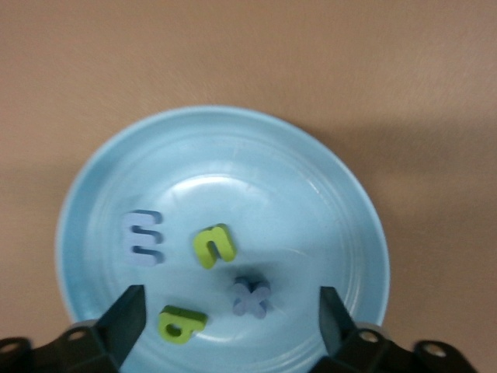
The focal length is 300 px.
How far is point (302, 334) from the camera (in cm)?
19.9
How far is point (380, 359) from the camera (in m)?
0.094
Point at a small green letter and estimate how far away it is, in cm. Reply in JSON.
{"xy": [215, 246], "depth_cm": 19.5}
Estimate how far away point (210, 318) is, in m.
0.207
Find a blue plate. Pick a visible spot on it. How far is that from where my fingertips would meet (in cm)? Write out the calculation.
Where the fingertips would meet: pixel (232, 303), depth ≈ 16.4 cm
Blue plate: pixel (325, 202), depth ≈ 17.9 cm
Forward = object depth − fingertip depth = 17.9 − 16.4 = 1.5 cm
Right of the fingertips ≈ 5.5 cm
Down from the fingertips ≈ -5.5 cm
Distance = √(forward² + right² + down²) = √(1.5² + 5.5² + (-5.5)²) = 7.9 cm
